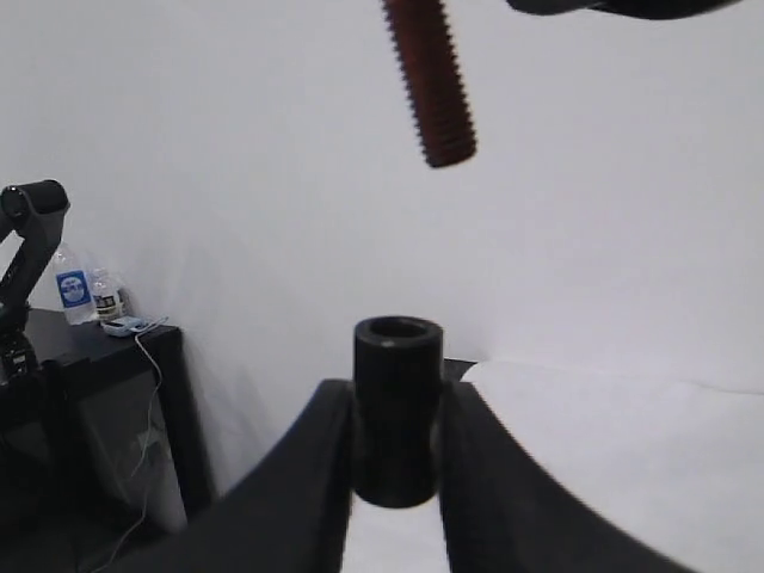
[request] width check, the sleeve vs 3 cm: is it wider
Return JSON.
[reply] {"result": false}
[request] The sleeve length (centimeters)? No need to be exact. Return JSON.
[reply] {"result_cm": 3}
